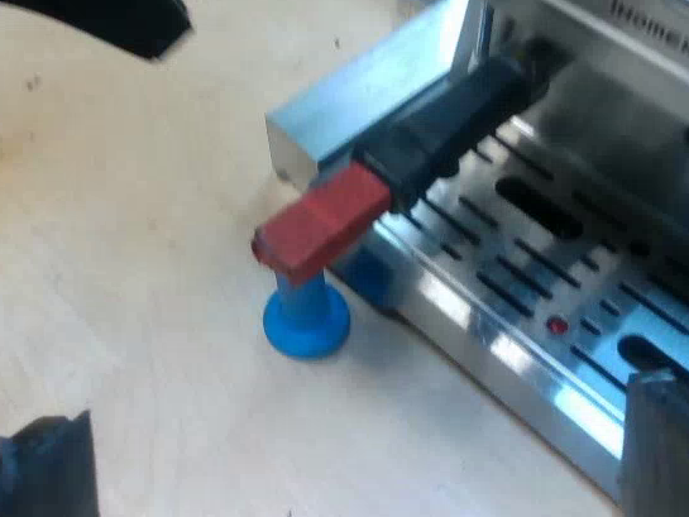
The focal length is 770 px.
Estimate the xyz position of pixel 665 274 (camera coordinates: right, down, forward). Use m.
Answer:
(0.167, 0.009, 0.405)

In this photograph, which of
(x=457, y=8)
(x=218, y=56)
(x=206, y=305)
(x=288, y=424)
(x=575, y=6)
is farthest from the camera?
(x=218, y=56)

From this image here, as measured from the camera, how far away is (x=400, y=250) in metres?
0.419

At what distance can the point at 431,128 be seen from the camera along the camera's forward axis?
27.8 centimetres

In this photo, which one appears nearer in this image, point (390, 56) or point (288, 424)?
point (288, 424)

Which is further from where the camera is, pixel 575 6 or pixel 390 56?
pixel 390 56

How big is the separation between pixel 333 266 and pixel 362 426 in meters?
0.097

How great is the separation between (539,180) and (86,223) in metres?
0.286

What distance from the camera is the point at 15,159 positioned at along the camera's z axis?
0.535m

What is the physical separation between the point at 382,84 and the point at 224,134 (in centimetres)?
12.1

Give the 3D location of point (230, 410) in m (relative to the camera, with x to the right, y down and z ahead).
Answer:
(-0.064, 0.085, 0.430)

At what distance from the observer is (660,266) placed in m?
0.408

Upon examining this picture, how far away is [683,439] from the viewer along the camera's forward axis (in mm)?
90

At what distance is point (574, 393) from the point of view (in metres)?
0.371

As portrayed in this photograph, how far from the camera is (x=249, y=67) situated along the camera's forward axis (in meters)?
0.581

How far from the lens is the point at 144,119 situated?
0.554 metres

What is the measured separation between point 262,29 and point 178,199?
0.561ft

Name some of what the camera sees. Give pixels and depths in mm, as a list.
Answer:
- dark handle (457, 116): 282 mm
- drip tray (532, 263): 411 mm
